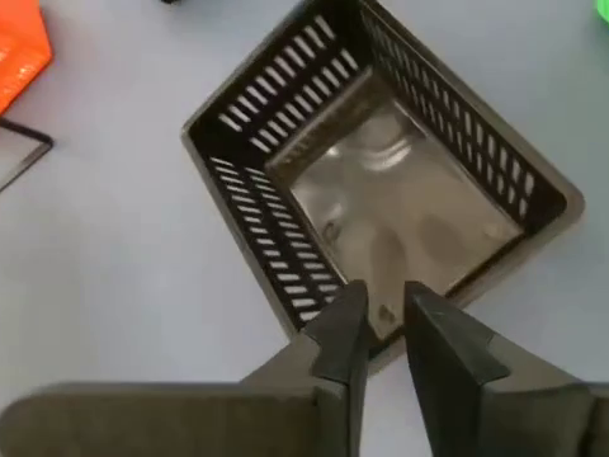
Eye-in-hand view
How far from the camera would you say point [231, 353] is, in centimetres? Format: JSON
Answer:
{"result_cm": 25.2}
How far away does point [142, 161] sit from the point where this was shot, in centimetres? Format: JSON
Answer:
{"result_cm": 32.6}
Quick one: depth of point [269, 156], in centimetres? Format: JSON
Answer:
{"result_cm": 25.4}
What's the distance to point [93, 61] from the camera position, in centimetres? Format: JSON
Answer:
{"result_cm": 38.7}
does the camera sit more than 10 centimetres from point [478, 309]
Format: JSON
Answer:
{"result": true}
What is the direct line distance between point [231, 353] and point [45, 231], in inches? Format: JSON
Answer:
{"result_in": 8.7}
